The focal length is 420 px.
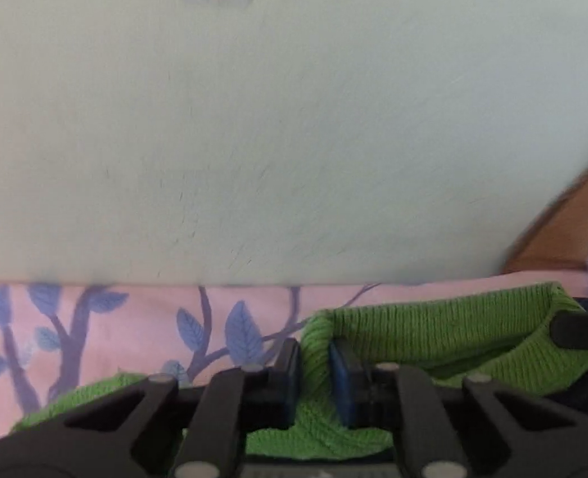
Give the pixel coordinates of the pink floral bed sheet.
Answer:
[29, 348]

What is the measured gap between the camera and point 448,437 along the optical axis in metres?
0.067

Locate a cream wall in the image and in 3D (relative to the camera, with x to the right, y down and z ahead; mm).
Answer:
(310,117), at (8, -62, 210)

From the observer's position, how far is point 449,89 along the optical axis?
0.211 meters

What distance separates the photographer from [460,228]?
29.3cm

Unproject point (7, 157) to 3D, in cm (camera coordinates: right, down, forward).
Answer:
(-15.3, -4.4, 18.1)

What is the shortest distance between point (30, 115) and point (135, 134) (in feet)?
0.189

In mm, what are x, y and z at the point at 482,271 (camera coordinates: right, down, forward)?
(163, 28, 338)

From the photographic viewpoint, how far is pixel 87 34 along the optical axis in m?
0.154

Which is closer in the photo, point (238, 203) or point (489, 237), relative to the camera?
point (238, 203)

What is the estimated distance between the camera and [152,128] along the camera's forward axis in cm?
19.4

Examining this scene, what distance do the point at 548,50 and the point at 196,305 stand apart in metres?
0.280

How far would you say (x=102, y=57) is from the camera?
163mm

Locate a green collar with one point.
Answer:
(445, 331)

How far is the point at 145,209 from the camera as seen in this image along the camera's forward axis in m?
0.225

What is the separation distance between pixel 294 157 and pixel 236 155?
32mm

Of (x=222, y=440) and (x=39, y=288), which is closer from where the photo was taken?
(x=222, y=440)

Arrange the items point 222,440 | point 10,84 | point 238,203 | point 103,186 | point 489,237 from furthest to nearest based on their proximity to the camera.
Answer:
point 489,237
point 238,203
point 103,186
point 10,84
point 222,440

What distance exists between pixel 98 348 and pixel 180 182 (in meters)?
0.119

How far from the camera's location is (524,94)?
22.1cm
